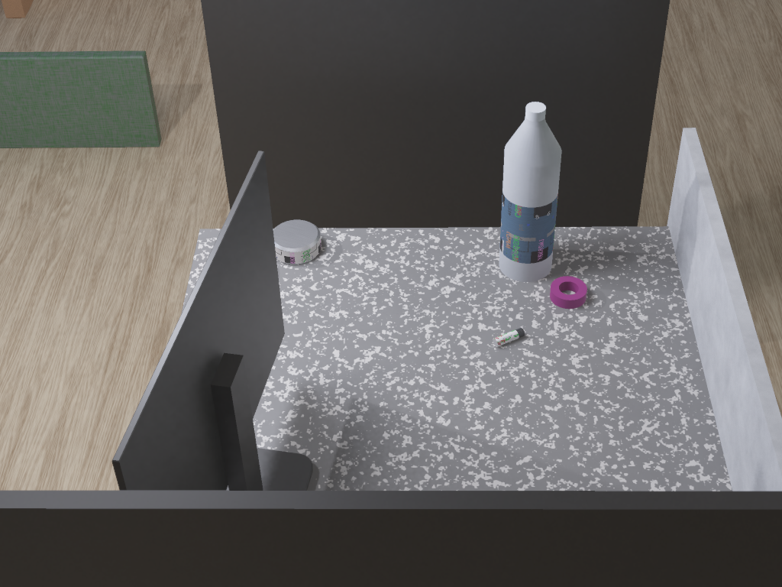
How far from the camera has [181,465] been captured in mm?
1376

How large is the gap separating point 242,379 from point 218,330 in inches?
2.85

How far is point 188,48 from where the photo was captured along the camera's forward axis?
12.766ft

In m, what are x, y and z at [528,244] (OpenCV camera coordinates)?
(0.221, -0.079, 1.940)

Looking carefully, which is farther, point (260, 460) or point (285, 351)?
point (285, 351)

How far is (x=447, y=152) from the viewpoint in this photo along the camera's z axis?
2.405 meters

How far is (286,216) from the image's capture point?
2521 mm

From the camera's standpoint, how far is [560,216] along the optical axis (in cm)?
250.7

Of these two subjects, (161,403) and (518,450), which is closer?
(161,403)

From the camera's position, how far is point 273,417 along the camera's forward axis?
5.848 ft

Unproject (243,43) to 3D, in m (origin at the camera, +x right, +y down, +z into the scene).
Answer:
(-0.273, -0.465, 2.249)

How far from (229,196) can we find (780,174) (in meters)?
1.631

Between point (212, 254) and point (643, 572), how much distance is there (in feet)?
2.030

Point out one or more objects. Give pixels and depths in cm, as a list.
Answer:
- can (296, 241): 203.0 cm
- battery (508, 337): 188.0 cm

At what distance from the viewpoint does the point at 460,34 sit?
7.308 feet

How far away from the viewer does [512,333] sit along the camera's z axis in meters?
1.884

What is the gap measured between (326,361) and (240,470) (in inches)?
13.97

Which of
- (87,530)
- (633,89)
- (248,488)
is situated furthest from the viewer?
(633,89)
